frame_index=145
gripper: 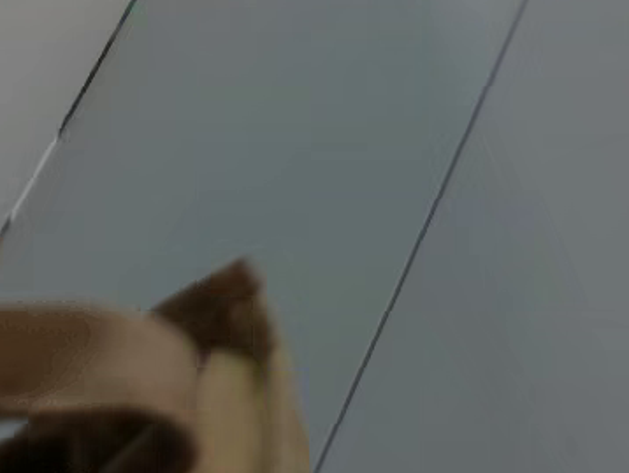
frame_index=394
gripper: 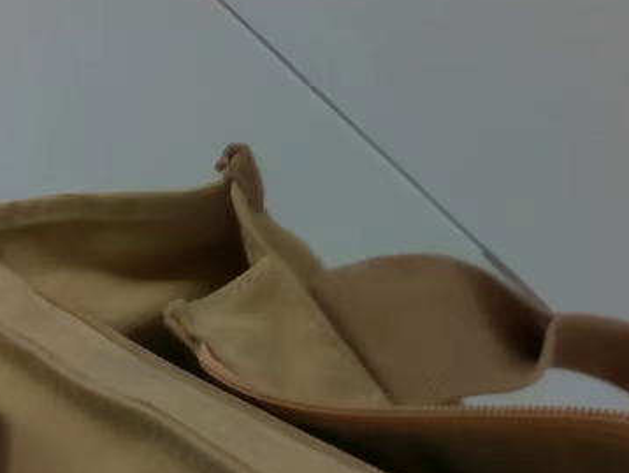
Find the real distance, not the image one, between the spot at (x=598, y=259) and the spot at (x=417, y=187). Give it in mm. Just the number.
114

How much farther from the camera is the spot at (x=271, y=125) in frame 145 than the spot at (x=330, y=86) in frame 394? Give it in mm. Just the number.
198

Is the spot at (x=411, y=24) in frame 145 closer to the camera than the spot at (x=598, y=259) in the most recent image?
no

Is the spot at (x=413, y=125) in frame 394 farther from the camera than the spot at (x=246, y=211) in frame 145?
no

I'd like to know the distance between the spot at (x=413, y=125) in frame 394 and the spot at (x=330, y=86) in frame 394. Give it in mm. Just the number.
56

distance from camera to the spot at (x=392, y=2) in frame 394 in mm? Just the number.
579

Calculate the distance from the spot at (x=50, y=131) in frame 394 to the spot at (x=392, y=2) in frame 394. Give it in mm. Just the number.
336

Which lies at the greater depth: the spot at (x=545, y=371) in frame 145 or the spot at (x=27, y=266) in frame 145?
spot at (x=27, y=266) in frame 145

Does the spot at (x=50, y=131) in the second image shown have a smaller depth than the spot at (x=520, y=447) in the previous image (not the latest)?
no

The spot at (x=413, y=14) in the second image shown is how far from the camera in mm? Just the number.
575

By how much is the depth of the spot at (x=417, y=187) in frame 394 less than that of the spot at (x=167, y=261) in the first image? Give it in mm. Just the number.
181

